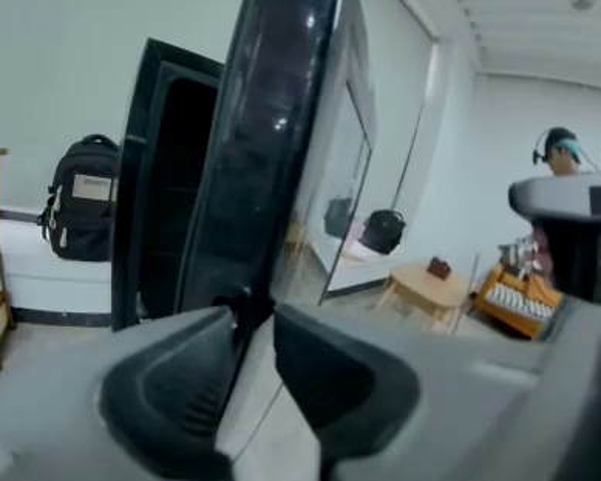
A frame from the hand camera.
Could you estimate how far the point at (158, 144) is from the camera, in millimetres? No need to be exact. Approx. 191 mm
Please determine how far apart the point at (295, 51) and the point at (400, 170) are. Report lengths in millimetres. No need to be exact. Approx. 2379 mm
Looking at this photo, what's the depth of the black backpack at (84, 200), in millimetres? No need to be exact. Approx. 569 mm
